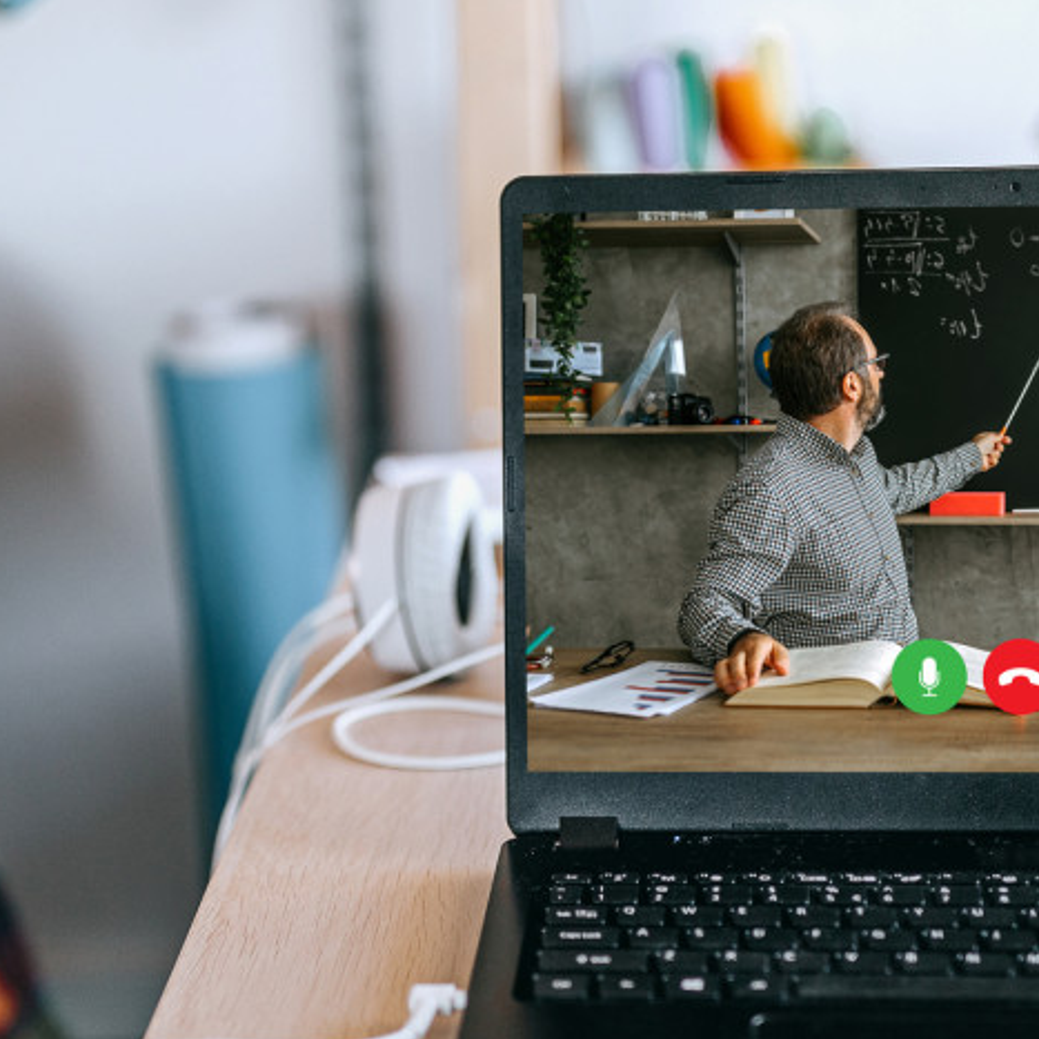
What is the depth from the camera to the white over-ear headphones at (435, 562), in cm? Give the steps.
Opposite edges: (425, 456), (425, 670)
True size across the line of sight ≈ 10.8 cm
Size in the image = 670 − 456 = 214 px
Focal length ≈ 1810 px
Distance from the camera = focal length × true size ÷ size in the image = 1810 × 10.8 ÷ 214 = 91.3 cm
